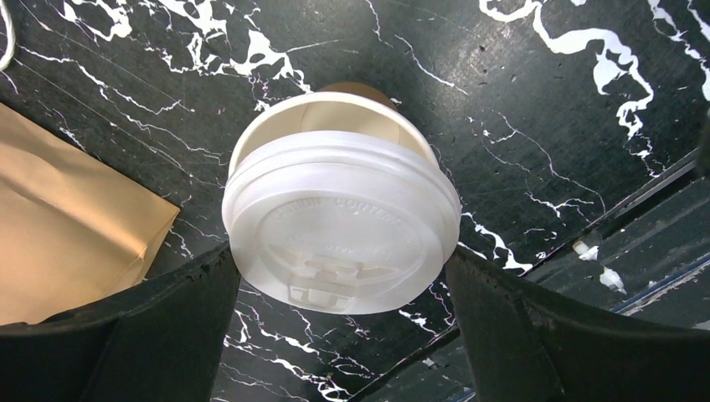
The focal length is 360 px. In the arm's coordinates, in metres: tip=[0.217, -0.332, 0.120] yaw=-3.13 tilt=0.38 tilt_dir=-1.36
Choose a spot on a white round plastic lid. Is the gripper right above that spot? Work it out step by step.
White round plastic lid: at (342, 230)
Where the gripper would land: (342, 247)
Gap right in the picture ≈ 0.002 m
Gap up in the picture ≈ 0.025 m
Picture right, in the arm's axes = (cos(yaw), sin(yaw)) = (cos(-3.13), sin(-3.13)) = (-1.000, -0.012)
Picture up, in the arm's axes = (-sin(yaw), cos(yaw)) = (0.012, -1.000)
Move = gap right * picture right + gap up * picture up = 0.002 * (-1.000, -0.012) + 0.025 * (0.012, -1.000) = (-0.002, -0.025) m
Goal = tip + move = (0.217, -0.332) + (-0.002, -0.025) = (0.215, -0.357) m
Distance to move = sqrt((-0.002)^2 + (-0.025)^2) = 0.025 m
Lined up (within 0.02 m)? 0.025 >= 0.02, so no
